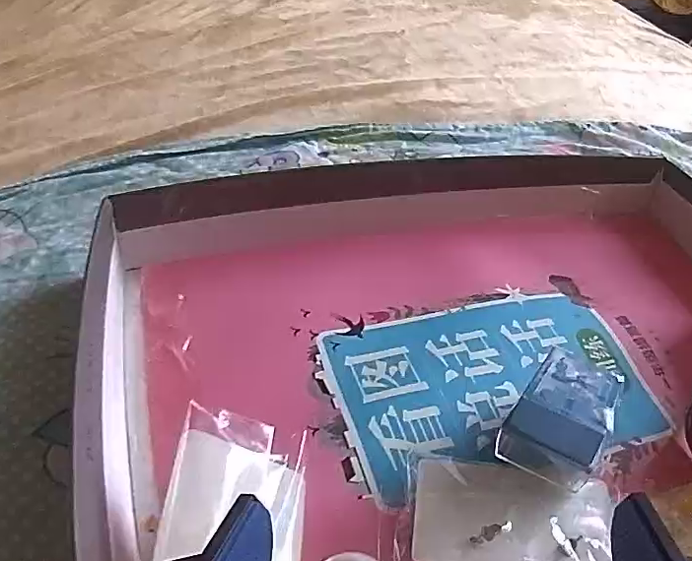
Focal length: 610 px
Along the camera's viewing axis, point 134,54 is four hundred ninety-one millimetres out.
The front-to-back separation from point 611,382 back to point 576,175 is one hundred twenty-two millimetres.
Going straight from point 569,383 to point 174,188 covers one hundred seventy-seven millimetres.
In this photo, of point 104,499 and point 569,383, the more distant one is point 569,383.
